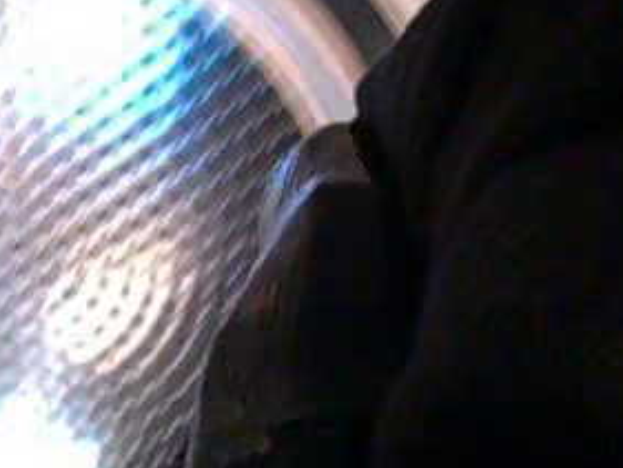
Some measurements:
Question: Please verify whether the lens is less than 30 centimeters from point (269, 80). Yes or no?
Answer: No

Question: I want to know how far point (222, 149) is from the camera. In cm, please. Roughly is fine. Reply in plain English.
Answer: From where the picture was taken, point (222, 149) is about 44 centimeters away.

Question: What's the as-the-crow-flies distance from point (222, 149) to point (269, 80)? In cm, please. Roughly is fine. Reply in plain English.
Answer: Between point (222, 149) and point (269, 80), the distance is 4 centimeters.

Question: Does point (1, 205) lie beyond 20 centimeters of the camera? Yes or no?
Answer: Yes

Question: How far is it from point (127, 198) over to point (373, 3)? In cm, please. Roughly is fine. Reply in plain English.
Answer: A string stretched from point (127, 198) to point (373, 3) would measure 16 centimeters.

